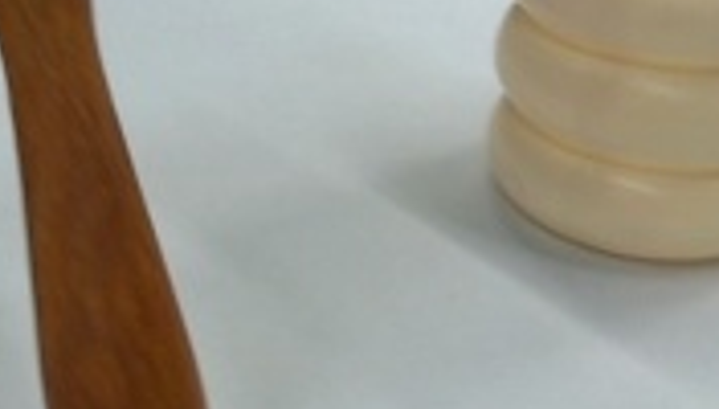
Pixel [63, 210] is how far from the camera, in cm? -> Roughly 14.3 cm from the viewpoint.
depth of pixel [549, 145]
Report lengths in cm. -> About 28.5 cm from the camera.
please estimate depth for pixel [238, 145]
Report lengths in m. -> I'd estimate 0.349 m.
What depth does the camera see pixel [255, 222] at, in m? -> The camera is 0.305 m from pixel [255, 222].
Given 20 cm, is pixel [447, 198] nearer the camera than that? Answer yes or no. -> No.
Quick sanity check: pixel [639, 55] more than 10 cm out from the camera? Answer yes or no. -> Yes.
